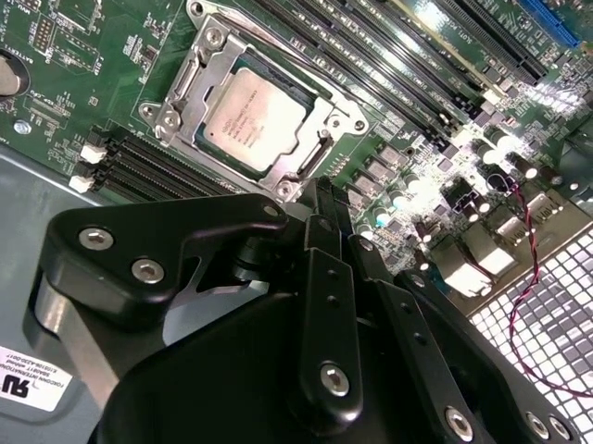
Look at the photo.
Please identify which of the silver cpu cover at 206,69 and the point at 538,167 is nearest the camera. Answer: The silver cpu cover at 206,69
